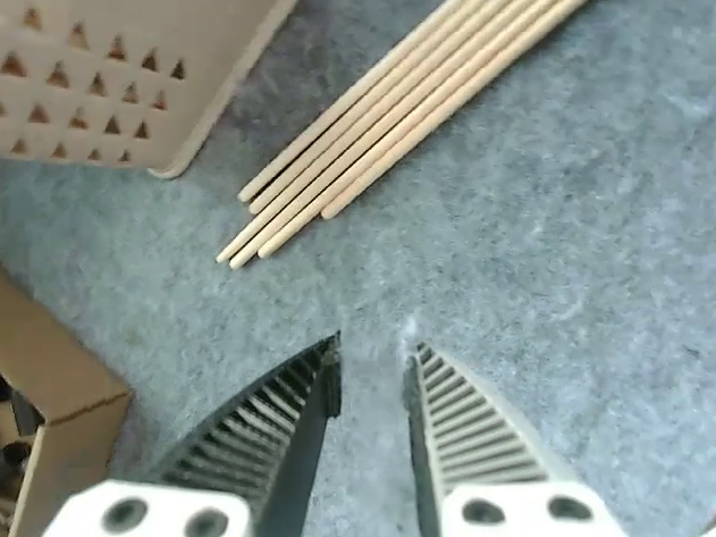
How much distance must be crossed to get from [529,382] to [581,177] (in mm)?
79

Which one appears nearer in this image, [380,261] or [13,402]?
[380,261]

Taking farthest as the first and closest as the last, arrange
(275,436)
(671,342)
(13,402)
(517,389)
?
(13,402) > (517,389) > (671,342) > (275,436)

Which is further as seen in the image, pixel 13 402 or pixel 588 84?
pixel 13 402

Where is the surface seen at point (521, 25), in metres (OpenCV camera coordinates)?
(0.059, -0.088, 0.186)

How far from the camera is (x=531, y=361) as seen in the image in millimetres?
197

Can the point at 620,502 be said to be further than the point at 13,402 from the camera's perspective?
No

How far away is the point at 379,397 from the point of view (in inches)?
8.81

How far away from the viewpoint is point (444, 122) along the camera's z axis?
20.4cm

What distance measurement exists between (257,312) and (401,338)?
7.3 centimetres

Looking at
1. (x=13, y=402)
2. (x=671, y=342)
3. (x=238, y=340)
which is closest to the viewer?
(x=671, y=342)

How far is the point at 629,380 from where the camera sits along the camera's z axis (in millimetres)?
183

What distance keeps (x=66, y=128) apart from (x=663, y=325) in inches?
8.87

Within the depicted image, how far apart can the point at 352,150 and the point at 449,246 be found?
0.192ft

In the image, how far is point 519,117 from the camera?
0.192m

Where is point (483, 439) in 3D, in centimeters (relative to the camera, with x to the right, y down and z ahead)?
(2.2, 3.0, 9.2)

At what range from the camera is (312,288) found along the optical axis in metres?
0.233

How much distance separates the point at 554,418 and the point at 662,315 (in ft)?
0.177

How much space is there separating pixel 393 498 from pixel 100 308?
7.44 inches

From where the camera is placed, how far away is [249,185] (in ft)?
0.771

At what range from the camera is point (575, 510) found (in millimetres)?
75

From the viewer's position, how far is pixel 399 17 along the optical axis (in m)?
0.209

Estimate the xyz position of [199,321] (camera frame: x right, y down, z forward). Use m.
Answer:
(-0.081, 0.027, 0.261)
